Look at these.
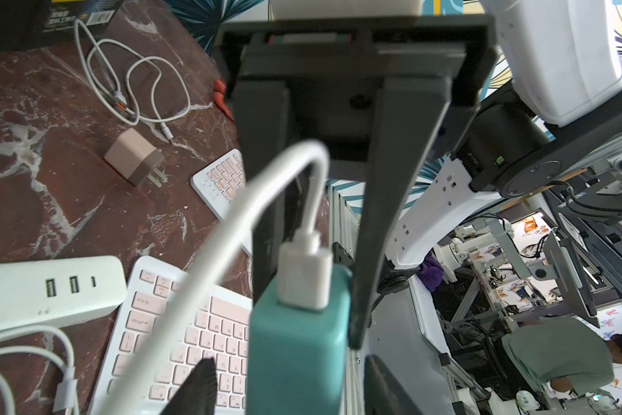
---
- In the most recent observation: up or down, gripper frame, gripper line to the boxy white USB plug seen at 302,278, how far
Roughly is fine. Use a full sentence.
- The boxy white USB plug seen at 302,278 is 0.04 meters up.
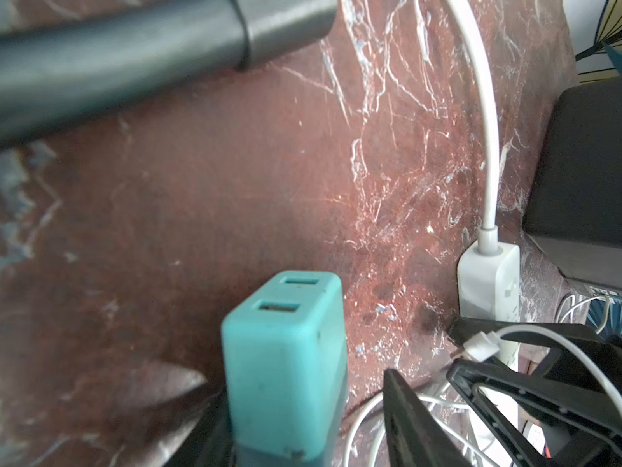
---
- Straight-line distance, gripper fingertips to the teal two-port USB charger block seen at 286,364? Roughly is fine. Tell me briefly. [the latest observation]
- Around 0.04 meters, I'd say.
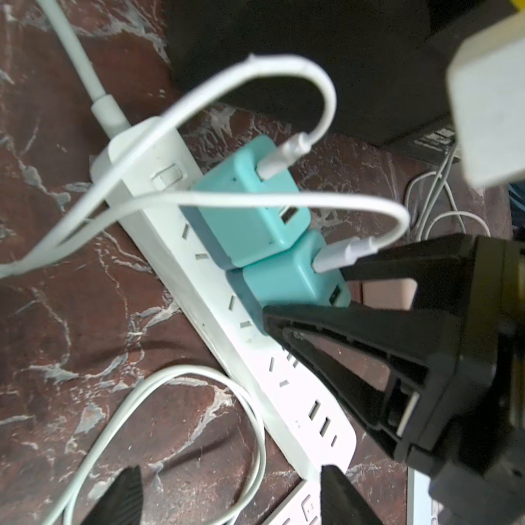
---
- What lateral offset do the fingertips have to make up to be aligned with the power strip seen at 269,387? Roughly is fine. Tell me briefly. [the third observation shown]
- 0.02 meters right, approximately.
